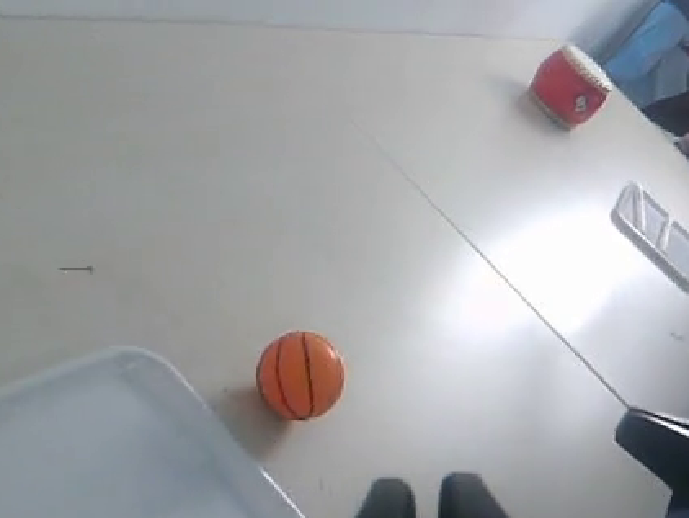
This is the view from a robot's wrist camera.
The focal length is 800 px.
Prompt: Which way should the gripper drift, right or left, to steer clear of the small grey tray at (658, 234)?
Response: left

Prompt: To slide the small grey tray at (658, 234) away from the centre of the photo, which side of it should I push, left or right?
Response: left

